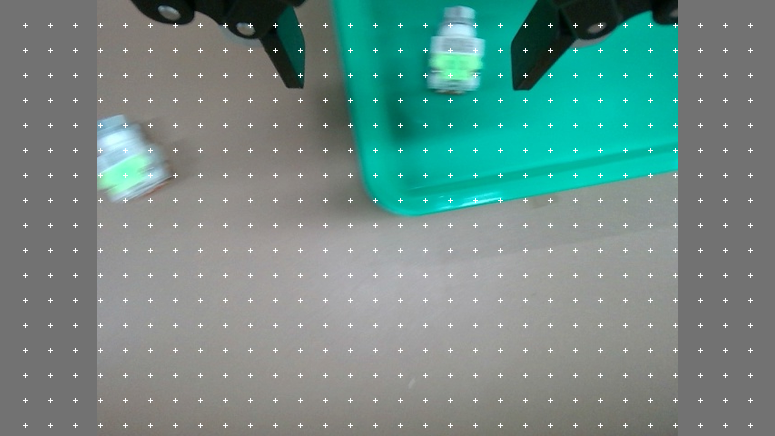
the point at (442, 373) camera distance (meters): 0.291
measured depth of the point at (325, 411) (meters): 0.292
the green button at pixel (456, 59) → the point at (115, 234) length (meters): 0.333
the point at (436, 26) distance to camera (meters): 0.319
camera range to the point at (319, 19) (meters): 0.323
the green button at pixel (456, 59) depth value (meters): 0.291
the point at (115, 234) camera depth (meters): 0.309
